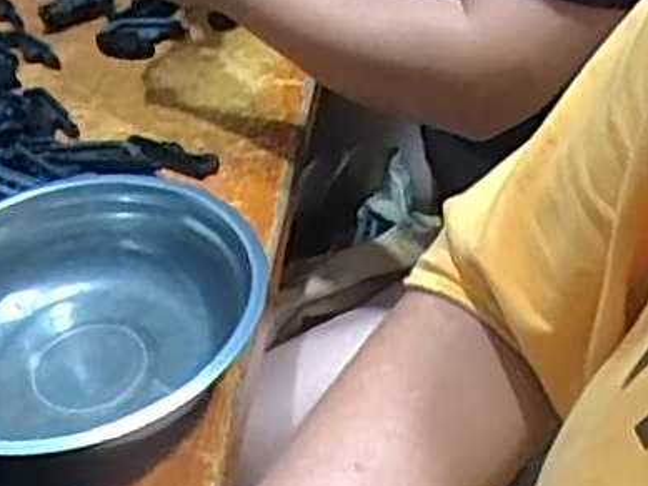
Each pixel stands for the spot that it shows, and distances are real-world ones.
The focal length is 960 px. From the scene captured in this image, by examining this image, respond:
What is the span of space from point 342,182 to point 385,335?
0.578 m

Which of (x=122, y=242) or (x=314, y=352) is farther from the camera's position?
(x=314, y=352)

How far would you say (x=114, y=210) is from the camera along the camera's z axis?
585 millimetres

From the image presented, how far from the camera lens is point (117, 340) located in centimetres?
55.6

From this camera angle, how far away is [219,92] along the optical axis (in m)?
0.767

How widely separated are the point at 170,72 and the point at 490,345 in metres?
0.510

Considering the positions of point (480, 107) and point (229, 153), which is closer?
point (480, 107)

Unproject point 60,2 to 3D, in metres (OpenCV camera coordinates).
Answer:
(-0.247, -0.226, 0.892)

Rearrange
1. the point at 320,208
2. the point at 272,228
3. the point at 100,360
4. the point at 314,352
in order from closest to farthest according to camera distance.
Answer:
1. the point at 100,360
2. the point at 272,228
3. the point at 314,352
4. the point at 320,208

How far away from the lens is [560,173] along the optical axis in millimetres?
335

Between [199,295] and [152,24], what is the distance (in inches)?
14.89

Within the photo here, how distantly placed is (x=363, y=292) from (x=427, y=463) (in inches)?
17.43

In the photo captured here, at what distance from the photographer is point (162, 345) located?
549 mm

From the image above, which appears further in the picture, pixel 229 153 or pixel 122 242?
pixel 229 153

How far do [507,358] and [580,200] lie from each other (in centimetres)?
6.8

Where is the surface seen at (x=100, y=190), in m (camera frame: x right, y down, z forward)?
(-0.137, -0.032, 0.584)

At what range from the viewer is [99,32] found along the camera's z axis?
0.837m

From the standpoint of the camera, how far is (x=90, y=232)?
58.0 centimetres

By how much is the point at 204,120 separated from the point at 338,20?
0.622ft

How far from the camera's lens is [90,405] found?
0.519 meters

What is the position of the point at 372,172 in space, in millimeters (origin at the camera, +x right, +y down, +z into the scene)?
(47, -70, 948)

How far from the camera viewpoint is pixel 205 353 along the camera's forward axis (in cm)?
53.2

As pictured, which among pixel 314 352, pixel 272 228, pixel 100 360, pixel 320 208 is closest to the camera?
pixel 100 360
